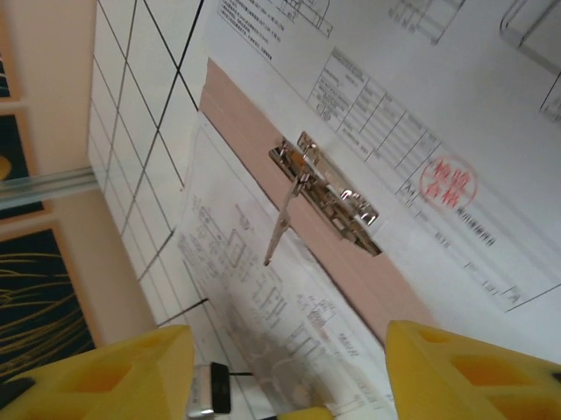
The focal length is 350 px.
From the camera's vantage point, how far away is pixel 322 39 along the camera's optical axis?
0.612ft

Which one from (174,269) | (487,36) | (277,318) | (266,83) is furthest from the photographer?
(174,269)

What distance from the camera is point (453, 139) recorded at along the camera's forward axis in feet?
0.485

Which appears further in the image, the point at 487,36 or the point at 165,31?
the point at 165,31

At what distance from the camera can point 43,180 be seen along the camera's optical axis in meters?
0.741

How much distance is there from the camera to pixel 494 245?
0.147 meters

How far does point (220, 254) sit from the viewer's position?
1.189 ft

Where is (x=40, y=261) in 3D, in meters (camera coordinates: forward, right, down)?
(0.709, -0.495, 0.098)

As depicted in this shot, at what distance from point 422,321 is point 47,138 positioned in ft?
2.333

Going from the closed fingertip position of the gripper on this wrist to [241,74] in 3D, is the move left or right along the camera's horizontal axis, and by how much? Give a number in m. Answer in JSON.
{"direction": "left", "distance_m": 0.030}

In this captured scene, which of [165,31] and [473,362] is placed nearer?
[473,362]

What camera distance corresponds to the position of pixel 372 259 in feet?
0.666

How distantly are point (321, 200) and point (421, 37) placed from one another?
0.107 meters

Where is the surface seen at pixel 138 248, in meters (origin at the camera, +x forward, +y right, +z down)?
(0.635, -0.262, 0.065)

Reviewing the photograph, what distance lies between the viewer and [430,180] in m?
0.161

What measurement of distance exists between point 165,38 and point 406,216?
28.4 centimetres

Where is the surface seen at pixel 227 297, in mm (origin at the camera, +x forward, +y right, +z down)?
(383, -58, 92)

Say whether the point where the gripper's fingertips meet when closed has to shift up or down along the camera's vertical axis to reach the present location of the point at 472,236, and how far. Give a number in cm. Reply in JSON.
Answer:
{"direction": "up", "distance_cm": 2.4}

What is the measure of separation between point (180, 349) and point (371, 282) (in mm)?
148

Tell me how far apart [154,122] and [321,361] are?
31.6 centimetres

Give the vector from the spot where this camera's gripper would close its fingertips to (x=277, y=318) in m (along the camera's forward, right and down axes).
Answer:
(0.216, -0.005, 0.059)

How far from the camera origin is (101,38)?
18.31 inches

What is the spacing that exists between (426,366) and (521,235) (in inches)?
3.94

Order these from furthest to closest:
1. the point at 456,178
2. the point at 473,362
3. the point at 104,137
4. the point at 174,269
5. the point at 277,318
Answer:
the point at 104,137 > the point at 174,269 > the point at 277,318 > the point at 456,178 > the point at 473,362

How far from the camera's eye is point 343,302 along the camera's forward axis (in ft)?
0.767

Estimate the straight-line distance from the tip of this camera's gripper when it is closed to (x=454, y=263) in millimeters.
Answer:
108

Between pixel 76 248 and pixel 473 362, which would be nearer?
pixel 473 362
